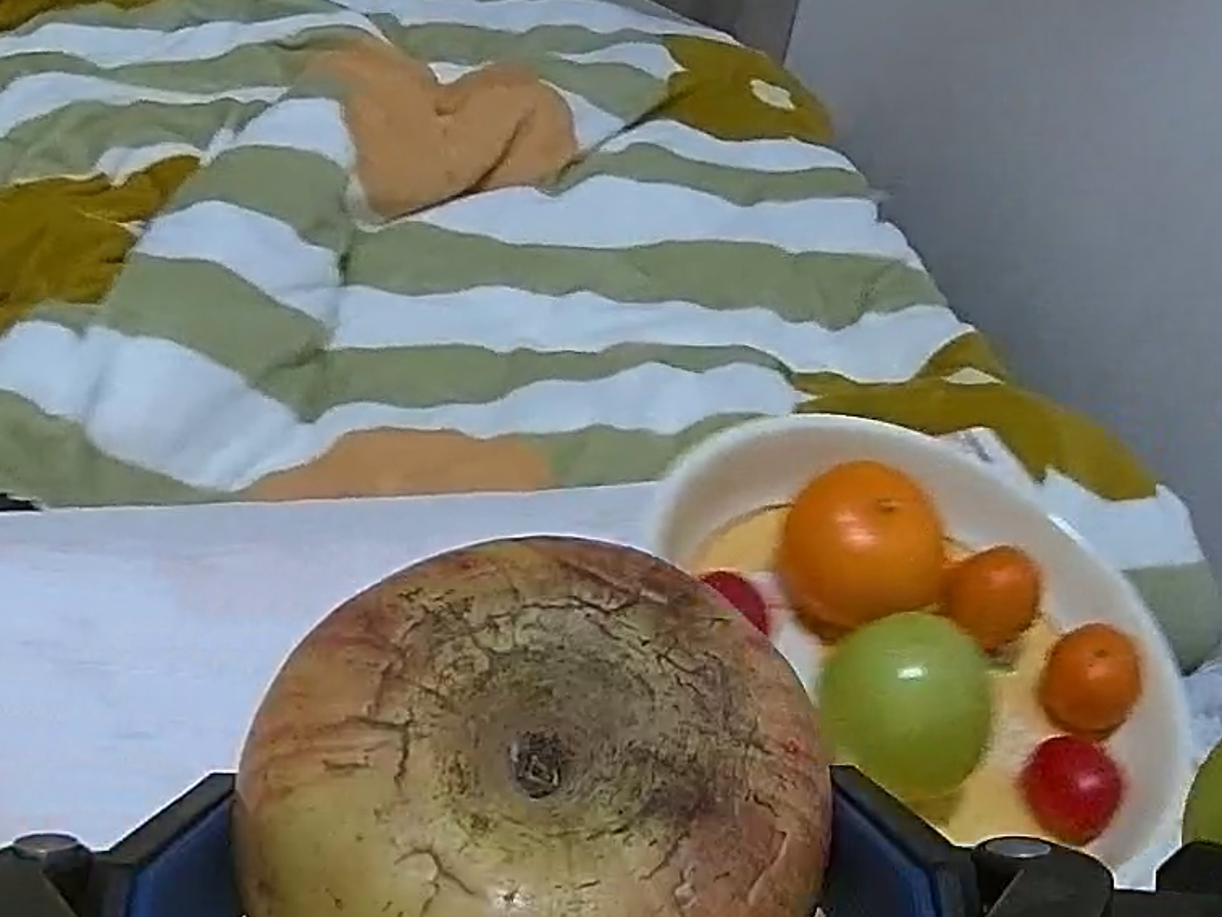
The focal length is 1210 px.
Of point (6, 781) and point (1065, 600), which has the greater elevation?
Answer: Point (1065, 600).
